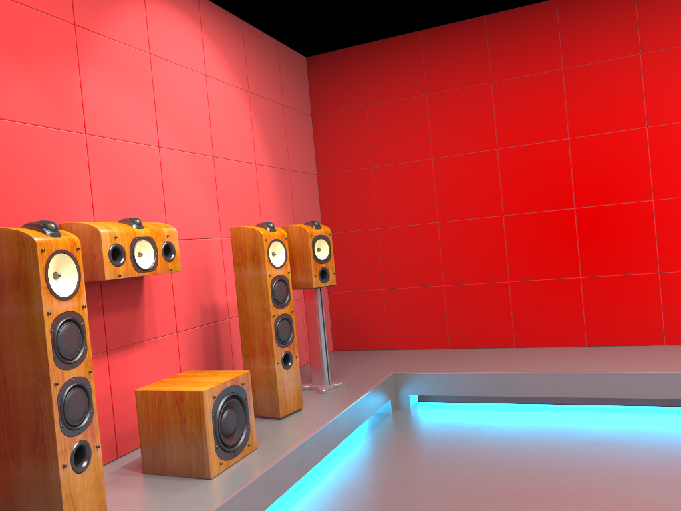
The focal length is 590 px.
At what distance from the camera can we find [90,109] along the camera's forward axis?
274 centimetres

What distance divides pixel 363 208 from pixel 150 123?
2.13 meters

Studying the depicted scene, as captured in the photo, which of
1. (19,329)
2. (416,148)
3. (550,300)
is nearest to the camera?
(19,329)

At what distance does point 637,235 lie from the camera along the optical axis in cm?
408

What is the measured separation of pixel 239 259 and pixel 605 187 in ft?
8.65

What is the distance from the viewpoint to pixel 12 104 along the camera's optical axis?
236cm

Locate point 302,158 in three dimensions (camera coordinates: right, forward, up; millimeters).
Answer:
(-304, 4774, 789)

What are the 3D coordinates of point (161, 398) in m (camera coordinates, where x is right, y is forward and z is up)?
(-0.74, 2.44, -0.59)

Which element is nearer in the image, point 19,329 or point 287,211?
point 19,329

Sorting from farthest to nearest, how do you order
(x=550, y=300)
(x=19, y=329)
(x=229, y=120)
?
(x=550, y=300) > (x=229, y=120) > (x=19, y=329)

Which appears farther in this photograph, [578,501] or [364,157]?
[364,157]

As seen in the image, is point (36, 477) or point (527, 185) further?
point (527, 185)

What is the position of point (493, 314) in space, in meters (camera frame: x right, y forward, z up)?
(1.17, 4.49, -0.45)

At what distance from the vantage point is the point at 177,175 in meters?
3.28

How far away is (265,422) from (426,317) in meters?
1.97

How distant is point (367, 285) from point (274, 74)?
71.6 inches

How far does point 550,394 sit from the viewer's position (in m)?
3.59

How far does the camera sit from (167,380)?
2.61m

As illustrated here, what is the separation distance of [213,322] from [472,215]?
216 centimetres

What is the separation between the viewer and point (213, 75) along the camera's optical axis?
3.69m

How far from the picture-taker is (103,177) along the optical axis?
278 cm

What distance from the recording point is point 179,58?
11.1 feet

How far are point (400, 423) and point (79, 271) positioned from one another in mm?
2353
